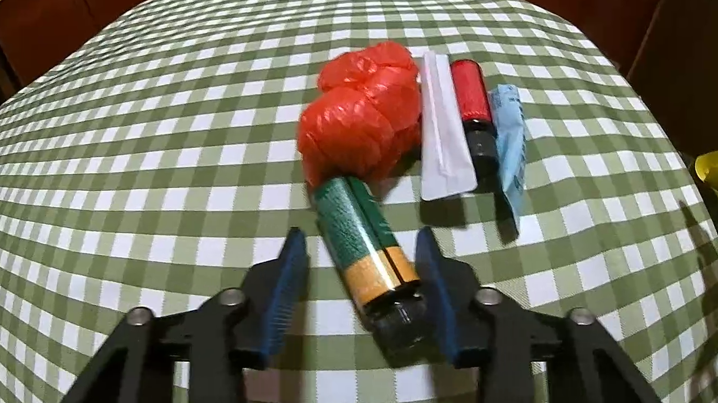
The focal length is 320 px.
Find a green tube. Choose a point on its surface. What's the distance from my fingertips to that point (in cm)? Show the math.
Where the fingertips would meet: pixel (363, 242), depth ≈ 13.1 cm
Green tube: pixel (367, 238), depth ≈ 11.0 cm
Ahead = object depth − fingertip depth = 11.0 − 13.1 = -2.1 cm
Right of the fingertips ≈ 0.2 cm
Down from the fingertips ≈ -0.7 cm
Total distance = √(ahead² + right² + down²) = √((-2.1)² + 0.2² + (-0.7)²) = 2.2 cm
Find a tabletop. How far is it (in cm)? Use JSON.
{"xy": [153, 133], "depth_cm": 18.1}
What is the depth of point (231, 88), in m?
0.20
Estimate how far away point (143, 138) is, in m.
0.18
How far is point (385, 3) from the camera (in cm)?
30.1
